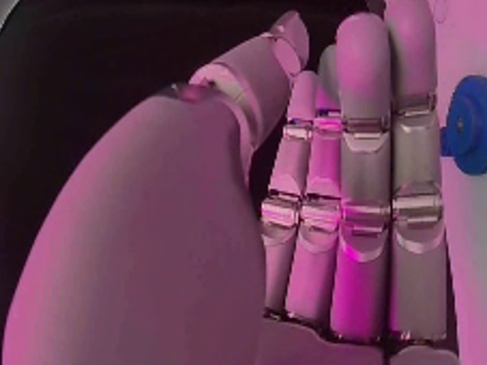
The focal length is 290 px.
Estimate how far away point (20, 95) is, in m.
0.950
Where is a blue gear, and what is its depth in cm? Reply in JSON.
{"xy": [475, 123], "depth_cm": 16.2}
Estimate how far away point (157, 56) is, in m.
0.827
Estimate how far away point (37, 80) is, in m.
0.945
